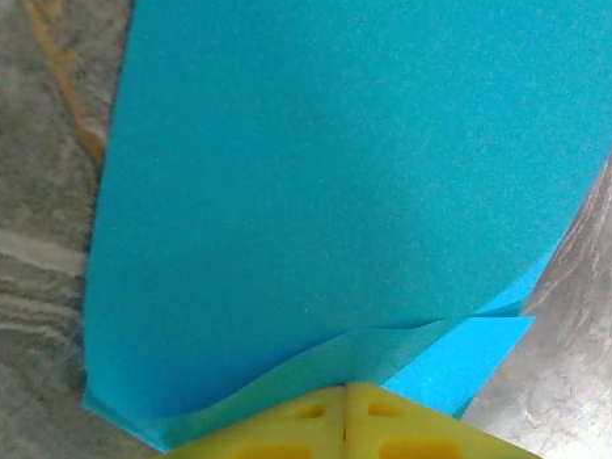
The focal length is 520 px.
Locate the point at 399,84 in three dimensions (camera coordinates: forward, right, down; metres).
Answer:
(0.065, 0.012, -0.019)

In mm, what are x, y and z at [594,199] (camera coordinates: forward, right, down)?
(124, 72, -7)

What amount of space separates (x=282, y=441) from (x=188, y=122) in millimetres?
45

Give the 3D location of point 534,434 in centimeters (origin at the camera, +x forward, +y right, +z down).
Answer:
(20.9, 9.5, 8.5)

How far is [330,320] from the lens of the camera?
0.081 meters

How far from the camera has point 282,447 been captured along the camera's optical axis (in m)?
0.071

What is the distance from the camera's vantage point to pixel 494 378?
14.3cm

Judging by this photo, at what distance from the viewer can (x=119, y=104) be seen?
0.045m

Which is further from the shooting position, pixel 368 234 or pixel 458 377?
pixel 458 377

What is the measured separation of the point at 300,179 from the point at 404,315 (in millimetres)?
42

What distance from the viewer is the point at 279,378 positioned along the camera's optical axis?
79mm

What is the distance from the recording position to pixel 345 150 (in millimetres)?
65

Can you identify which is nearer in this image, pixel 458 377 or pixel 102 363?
pixel 102 363

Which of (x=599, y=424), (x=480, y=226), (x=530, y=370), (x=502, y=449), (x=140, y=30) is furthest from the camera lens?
(x=599, y=424)

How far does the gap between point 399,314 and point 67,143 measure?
0.213ft

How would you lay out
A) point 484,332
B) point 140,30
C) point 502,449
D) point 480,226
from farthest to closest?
point 484,332 > point 480,226 > point 502,449 > point 140,30

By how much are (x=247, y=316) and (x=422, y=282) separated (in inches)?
1.45

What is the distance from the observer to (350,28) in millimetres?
56

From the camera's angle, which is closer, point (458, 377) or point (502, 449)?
point (502, 449)

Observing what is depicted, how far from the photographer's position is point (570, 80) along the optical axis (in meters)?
0.089

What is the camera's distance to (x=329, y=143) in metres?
0.063

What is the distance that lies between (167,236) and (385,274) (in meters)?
0.041

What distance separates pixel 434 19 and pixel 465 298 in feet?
0.201
